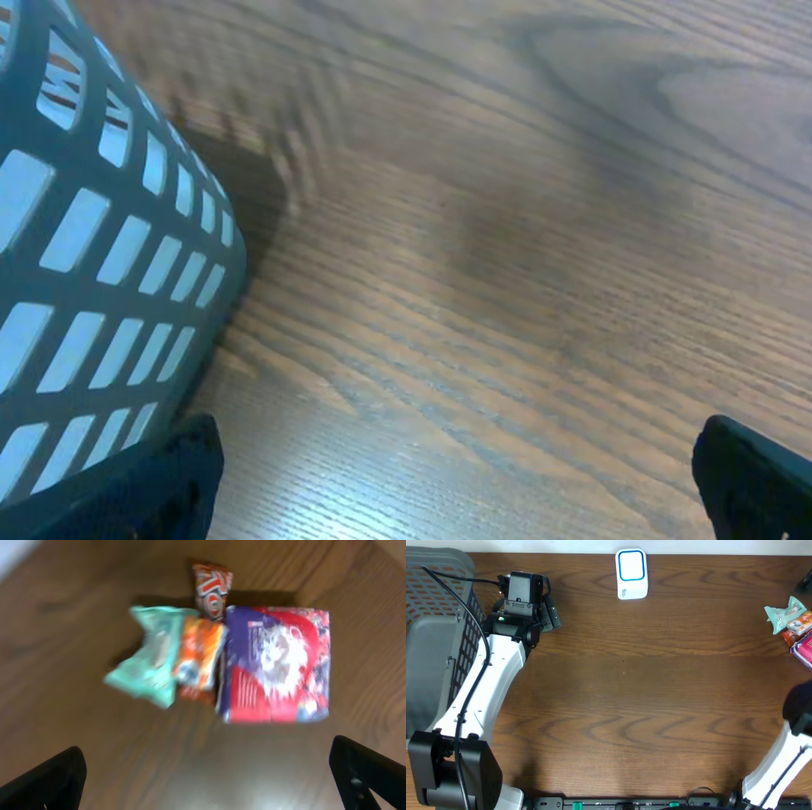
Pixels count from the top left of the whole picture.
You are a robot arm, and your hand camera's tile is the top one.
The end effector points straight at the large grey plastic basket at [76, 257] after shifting 10.8cm left and 1.5cm up.
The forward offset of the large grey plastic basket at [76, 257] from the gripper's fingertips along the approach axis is 5.5cm.
